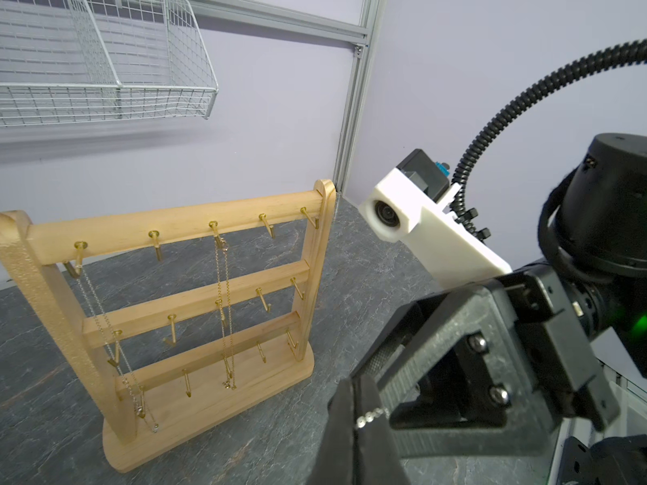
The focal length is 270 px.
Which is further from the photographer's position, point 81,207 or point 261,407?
point 81,207

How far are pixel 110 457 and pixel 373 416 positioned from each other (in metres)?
0.38

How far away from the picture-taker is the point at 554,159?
476mm

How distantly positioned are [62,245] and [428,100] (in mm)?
677

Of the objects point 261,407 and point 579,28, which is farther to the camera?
point 579,28

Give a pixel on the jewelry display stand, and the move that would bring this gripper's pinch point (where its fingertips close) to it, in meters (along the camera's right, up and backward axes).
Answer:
(193, 300), offset (-0.131, -0.003, -0.178)

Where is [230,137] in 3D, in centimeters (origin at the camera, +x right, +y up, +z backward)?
(-20.0, 21.7, -62.0)

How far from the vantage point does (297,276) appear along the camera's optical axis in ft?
1.06

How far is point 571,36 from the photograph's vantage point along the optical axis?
416mm

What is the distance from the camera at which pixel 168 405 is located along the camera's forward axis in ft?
1.18

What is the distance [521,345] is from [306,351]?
0.36 meters

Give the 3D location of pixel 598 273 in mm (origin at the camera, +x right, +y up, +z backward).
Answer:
(134, -14, -121)

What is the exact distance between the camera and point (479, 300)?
108 millimetres

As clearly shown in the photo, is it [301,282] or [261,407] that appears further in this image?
[261,407]

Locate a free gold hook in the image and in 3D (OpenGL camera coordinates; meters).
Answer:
(268, 226), at (-0.046, 0.013, -0.241)

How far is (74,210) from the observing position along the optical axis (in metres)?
0.52

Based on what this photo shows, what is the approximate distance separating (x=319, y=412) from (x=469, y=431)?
0.33 metres

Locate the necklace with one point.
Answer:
[372,416]

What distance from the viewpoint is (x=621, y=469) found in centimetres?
24.8

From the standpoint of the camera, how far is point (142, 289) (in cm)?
49.6
